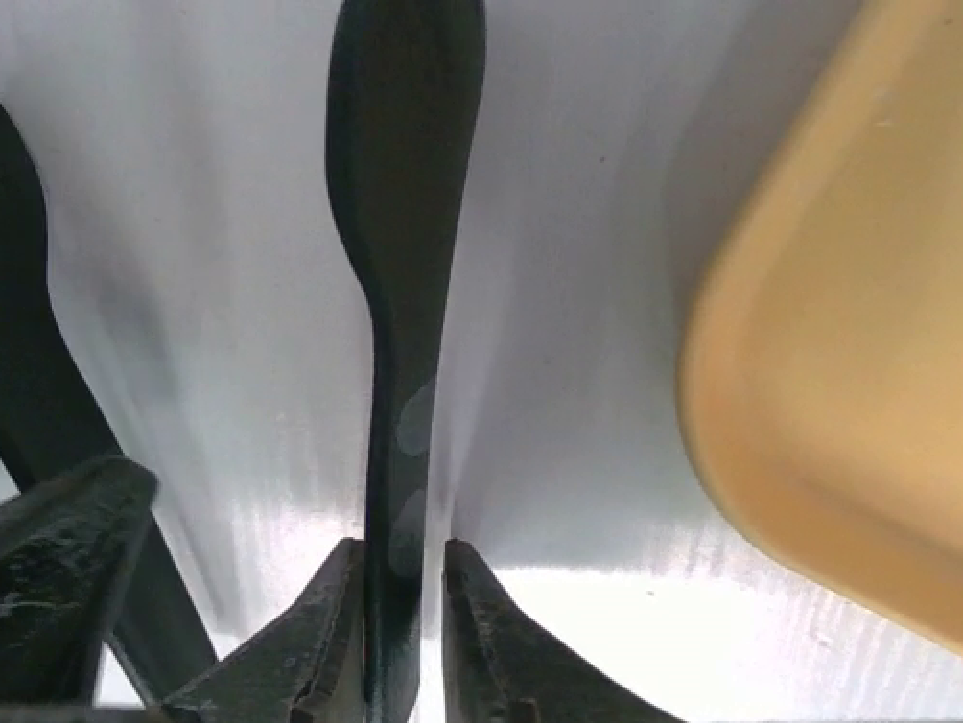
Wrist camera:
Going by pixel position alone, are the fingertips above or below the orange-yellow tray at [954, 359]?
Below.
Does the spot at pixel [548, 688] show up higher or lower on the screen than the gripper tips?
Lower.
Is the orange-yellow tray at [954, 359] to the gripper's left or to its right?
Right.
